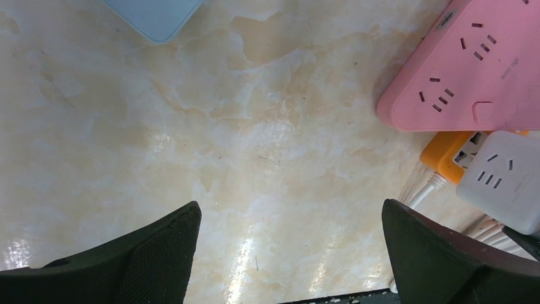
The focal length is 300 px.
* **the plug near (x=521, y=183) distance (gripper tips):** 14.6 cm
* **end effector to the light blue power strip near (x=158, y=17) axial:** 5.6 cm
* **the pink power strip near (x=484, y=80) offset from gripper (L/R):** 13.4 cm right
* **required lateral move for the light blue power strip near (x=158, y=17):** Left
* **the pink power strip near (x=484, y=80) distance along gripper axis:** 10.0 cm
